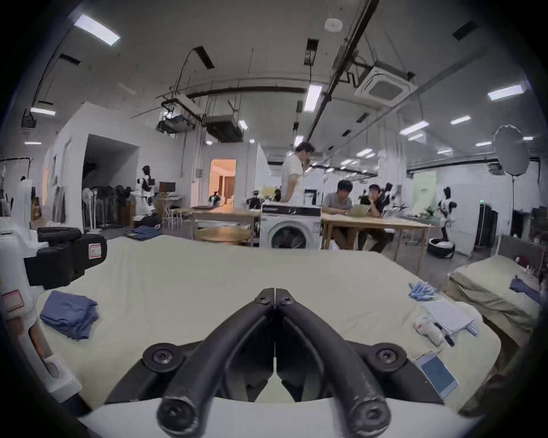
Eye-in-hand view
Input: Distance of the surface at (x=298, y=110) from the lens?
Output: Somewhere near 6.69 m.
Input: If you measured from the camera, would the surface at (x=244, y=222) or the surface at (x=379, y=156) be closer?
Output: The surface at (x=244, y=222), by the look of it.
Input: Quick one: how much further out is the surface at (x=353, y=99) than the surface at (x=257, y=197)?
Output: It's 1.98 m deeper.
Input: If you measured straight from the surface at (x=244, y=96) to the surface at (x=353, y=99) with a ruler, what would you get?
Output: It comes to 4.64 m.
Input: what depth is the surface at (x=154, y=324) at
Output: 0.30 m from the camera.
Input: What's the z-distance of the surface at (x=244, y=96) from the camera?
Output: Roughly 5.67 m from the viewpoint.
